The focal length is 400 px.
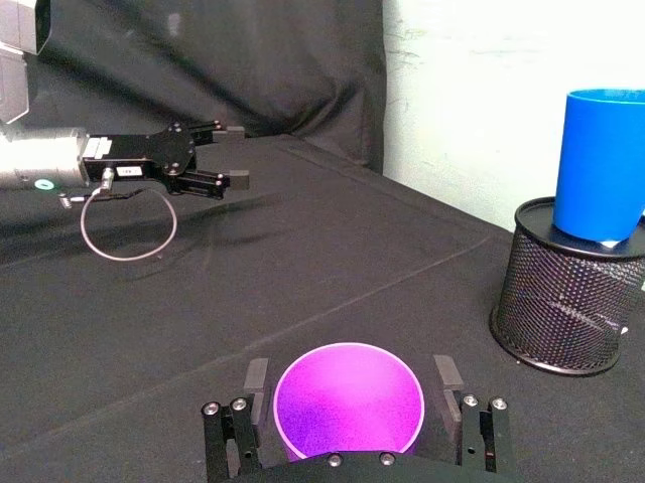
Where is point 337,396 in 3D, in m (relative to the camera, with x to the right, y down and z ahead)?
(0.007, 0.068, 0.174)

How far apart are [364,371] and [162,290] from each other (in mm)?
268

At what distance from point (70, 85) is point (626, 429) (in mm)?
852

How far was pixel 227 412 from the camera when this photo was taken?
14.0 cm

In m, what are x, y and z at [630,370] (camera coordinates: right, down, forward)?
(0.213, 0.089, 0.271)

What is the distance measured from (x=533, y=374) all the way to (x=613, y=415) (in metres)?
0.047

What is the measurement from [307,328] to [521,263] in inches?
6.59

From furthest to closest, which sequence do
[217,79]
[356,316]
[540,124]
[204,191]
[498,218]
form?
[498,218], [217,79], [540,124], [204,191], [356,316]

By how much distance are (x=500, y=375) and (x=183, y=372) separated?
0.738 ft

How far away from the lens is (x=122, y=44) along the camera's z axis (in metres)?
0.665

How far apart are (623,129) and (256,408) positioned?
0.735ft

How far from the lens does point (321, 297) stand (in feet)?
1.183

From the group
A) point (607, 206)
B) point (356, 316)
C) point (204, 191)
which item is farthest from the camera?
point (204, 191)

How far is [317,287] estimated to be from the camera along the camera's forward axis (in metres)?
0.375

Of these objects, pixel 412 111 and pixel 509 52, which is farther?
pixel 412 111

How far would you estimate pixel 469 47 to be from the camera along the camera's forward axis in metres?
0.748

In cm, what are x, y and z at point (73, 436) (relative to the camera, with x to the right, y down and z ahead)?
(-15.5, 12.1, 24.5)

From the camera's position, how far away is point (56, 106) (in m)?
0.690

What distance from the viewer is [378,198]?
0.553m

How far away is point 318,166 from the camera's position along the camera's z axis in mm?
680

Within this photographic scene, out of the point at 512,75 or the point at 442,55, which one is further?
the point at 442,55

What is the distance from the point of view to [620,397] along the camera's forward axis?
253 mm

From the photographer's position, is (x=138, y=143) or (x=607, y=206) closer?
(x=607, y=206)
